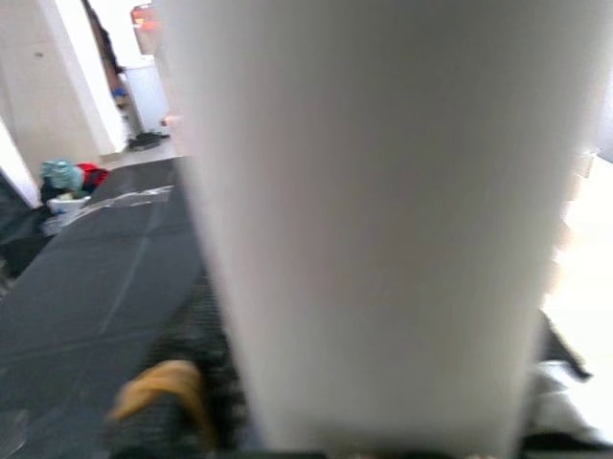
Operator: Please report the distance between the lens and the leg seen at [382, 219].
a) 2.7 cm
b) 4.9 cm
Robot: b) 4.9 cm
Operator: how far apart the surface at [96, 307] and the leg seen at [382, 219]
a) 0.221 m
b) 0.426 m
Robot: b) 0.426 m
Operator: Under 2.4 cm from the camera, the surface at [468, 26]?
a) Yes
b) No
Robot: b) No
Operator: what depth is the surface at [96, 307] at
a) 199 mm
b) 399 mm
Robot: b) 399 mm
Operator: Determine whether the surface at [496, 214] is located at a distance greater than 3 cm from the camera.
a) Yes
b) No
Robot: a) Yes
